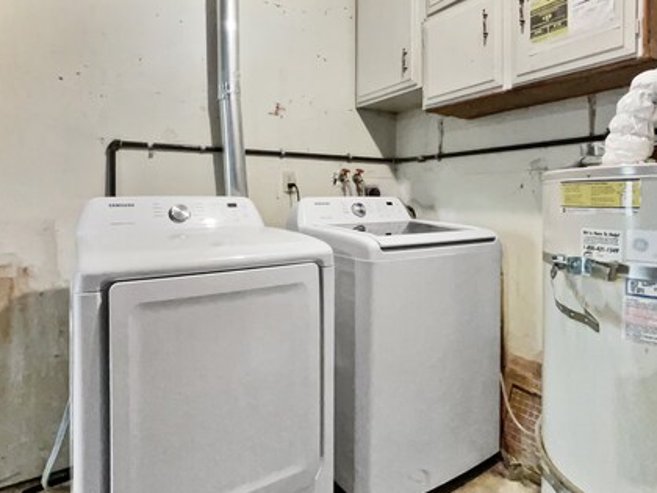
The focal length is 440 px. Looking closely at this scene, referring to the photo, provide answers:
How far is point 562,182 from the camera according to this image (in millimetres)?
1240

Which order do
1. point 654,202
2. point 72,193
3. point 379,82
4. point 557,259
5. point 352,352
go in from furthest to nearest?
point 379,82, point 72,193, point 352,352, point 557,259, point 654,202

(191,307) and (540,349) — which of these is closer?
(191,307)

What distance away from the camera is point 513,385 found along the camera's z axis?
207cm

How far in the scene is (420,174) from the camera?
2.65 meters

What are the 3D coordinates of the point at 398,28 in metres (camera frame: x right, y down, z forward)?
(0.36, -1.13, 2.27)

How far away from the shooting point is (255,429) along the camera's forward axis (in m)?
1.30

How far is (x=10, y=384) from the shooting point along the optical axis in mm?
1864

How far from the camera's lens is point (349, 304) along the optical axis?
165 centimetres

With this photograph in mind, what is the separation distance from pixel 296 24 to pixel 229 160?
93 cm

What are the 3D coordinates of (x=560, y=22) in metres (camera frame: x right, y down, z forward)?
(0.81, -0.78, 1.51)

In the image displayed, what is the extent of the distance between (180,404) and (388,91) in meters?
1.86

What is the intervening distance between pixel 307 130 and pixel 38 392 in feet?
5.86

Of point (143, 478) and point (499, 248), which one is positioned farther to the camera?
point (499, 248)

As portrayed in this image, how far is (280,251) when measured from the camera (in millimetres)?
1317

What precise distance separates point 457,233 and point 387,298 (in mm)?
440

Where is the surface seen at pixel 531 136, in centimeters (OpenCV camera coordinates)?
(94, -51, 201)

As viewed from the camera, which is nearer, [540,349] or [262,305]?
[262,305]

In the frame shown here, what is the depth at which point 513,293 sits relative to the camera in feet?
6.82

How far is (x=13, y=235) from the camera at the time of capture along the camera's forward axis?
184 cm

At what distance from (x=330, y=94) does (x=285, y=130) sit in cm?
37

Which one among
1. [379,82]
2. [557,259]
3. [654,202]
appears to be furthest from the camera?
[379,82]

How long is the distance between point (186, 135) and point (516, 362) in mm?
1922
